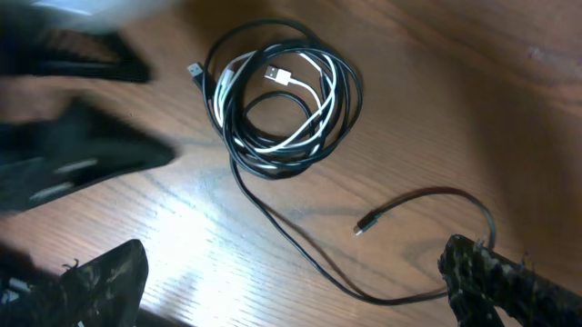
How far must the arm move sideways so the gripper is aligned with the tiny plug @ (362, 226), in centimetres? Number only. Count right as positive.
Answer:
7.9
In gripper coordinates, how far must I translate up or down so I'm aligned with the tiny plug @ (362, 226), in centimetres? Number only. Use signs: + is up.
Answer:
-12.5
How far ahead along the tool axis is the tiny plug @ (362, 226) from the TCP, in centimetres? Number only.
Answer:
19.1
